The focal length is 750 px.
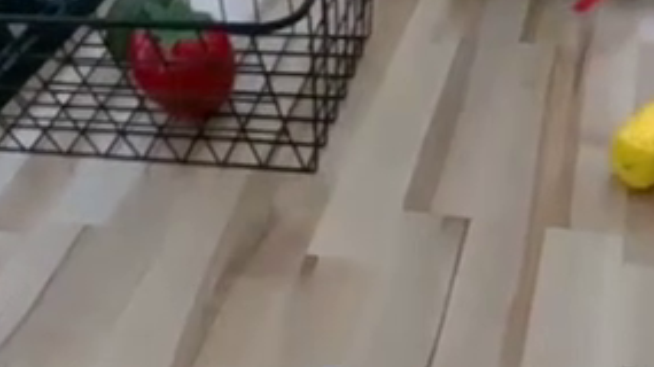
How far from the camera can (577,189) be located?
0.435 metres

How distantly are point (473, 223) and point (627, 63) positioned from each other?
0.631 feet

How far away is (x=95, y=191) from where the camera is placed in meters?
0.498

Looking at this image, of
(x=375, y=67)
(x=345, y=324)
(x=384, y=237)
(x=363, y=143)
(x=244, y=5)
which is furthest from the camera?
(x=244, y=5)

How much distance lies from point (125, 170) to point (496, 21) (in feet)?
0.969

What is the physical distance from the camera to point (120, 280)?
437 millimetres

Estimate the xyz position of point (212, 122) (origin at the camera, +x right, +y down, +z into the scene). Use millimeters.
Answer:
(-77, -40, 532)

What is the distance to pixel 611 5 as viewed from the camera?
1.883ft

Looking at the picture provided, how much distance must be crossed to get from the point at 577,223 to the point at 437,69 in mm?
177

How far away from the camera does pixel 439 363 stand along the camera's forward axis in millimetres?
361

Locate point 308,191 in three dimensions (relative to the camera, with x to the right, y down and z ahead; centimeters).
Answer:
(-1.0, 0.6, 46.8)

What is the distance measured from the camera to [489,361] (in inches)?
14.06

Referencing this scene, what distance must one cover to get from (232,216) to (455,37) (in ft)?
0.750

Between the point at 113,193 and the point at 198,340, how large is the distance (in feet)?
0.460

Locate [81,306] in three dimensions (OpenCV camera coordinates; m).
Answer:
(-0.135, 0.069, 0.427)

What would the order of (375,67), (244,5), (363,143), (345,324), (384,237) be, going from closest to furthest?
(345,324) → (384,237) → (363,143) → (375,67) → (244,5)

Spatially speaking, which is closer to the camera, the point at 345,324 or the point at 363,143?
the point at 345,324

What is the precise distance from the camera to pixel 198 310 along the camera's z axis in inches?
16.17

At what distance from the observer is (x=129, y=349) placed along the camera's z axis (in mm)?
399

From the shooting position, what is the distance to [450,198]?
446mm

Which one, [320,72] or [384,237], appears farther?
[320,72]

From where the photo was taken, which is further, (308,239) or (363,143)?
(363,143)

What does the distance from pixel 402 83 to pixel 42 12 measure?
0.949ft
